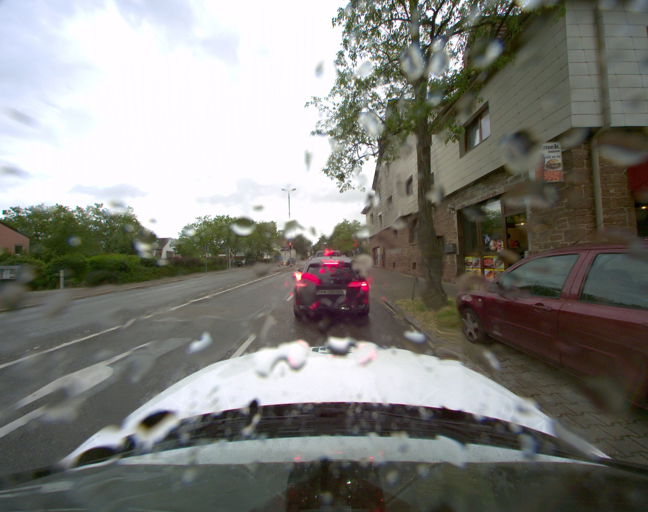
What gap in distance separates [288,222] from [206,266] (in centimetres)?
1137

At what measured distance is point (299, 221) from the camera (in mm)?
32088

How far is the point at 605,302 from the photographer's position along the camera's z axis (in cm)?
212

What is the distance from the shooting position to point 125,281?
1728 cm

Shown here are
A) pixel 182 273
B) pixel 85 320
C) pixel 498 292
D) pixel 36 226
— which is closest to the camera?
pixel 498 292

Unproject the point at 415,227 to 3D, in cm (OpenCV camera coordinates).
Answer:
(538, -167, 1504)

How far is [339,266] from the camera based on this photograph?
17.8 feet

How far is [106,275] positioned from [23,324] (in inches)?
478

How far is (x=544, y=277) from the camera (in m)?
2.53

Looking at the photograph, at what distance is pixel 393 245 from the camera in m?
19.0

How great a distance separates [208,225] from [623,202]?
58112mm

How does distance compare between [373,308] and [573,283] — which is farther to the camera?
[373,308]

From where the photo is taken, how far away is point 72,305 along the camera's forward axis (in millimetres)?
9132

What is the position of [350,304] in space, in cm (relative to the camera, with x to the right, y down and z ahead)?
(49, 110, 544)

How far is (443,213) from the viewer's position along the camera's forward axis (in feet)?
35.2

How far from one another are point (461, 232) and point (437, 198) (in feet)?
6.50

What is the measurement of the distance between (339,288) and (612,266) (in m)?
4.01

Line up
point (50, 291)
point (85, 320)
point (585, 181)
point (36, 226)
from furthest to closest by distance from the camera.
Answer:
point (36, 226) > point (50, 291) > point (85, 320) > point (585, 181)

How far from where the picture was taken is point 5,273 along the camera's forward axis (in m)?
15.9

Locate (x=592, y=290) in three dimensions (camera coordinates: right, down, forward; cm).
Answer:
(259, 34, 238)

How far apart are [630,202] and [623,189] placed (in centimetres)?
32

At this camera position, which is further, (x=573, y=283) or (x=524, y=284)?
(x=524, y=284)

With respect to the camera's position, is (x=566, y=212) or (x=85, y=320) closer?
(x=566, y=212)
